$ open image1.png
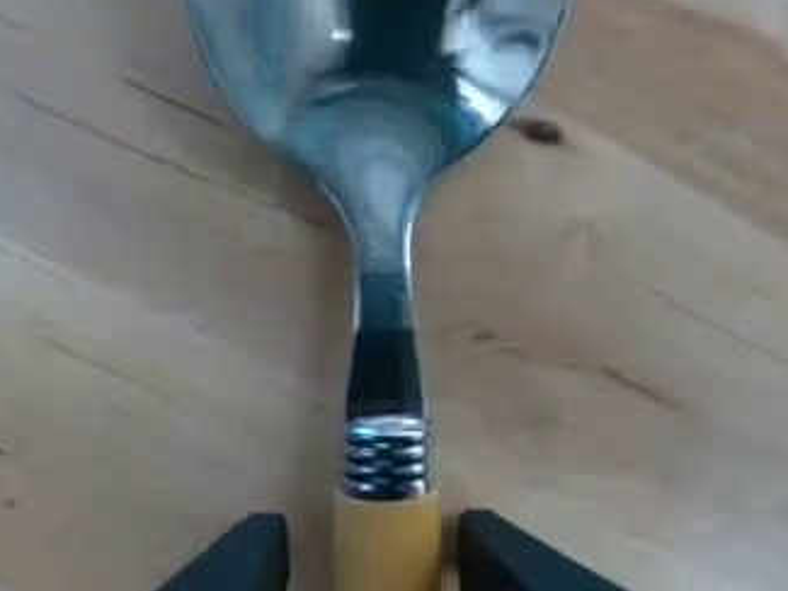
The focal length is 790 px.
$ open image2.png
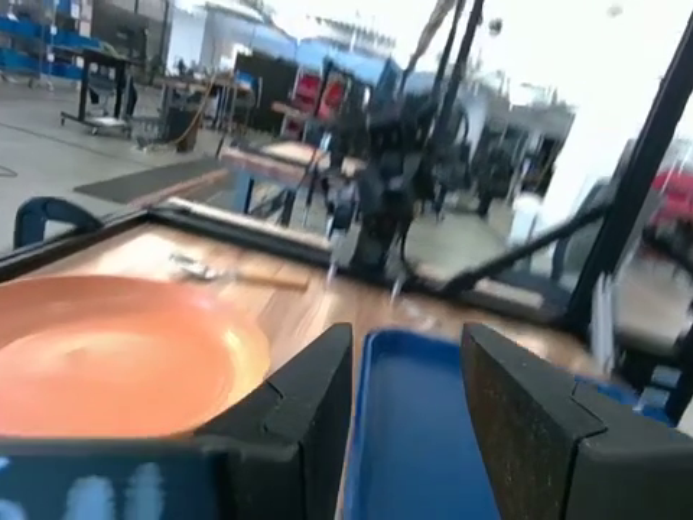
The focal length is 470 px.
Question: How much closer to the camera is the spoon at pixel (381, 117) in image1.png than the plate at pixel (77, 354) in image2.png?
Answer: 31.4 centimetres

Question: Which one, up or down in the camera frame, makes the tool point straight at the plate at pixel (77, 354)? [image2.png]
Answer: down

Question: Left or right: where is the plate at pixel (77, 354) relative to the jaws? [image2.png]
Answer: left

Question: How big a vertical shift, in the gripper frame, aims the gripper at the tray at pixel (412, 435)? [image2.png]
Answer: 23.2 centimetres down

